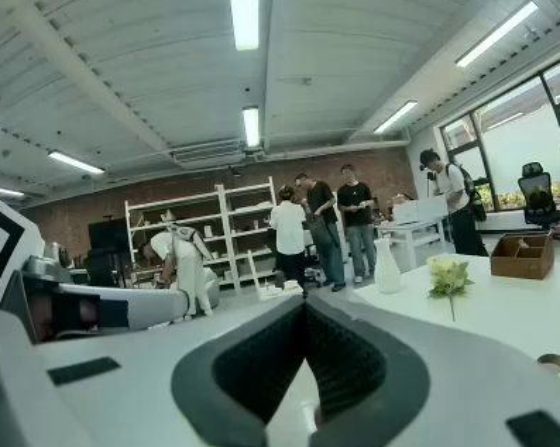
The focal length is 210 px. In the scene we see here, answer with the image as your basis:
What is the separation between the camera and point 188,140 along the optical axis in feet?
11.948

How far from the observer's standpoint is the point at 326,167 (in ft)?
14.978

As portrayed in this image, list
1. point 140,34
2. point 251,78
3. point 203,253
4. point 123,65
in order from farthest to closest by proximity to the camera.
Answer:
point 203,253
point 251,78
point 123,65
point 140,34

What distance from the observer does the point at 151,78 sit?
1.839 m

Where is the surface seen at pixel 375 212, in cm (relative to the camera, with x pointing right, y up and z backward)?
(216.0, 22.3, -450.7)

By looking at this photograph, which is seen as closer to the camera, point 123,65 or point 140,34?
point 140,34

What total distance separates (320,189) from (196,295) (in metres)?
2.237

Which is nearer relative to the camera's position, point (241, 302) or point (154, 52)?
point (154, 52)

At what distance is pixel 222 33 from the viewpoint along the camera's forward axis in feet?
4.743

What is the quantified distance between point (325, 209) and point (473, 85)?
3575mm

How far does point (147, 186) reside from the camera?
14.542 feet

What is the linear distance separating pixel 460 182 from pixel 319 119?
104.57 inches

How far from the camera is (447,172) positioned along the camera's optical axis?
1833 mm

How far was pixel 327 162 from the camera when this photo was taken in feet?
14.979

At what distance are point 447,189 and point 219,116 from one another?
10.702 ft

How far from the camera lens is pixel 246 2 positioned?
0.920 meters

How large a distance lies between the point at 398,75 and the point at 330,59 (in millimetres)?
1122

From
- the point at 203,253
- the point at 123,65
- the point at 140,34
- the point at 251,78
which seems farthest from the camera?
the point at 203,253

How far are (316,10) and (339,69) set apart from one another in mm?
990

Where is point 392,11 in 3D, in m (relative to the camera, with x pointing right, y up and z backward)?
(1.014, 1.963, -1.235)

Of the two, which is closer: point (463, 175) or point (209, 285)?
point (463, 175)

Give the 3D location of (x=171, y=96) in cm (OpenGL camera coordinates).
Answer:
(-139.6, 152.6, -225.4)

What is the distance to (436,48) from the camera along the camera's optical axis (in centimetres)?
150.2
